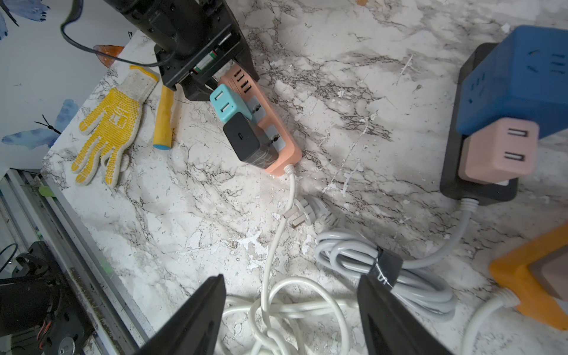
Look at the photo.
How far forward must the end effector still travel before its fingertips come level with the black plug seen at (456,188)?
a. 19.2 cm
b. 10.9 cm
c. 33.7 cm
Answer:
b.
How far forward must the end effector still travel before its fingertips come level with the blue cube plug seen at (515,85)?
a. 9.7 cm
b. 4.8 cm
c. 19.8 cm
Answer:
a.
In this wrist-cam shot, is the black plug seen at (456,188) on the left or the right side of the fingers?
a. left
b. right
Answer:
b.
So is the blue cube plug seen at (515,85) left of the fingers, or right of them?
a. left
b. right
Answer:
b.
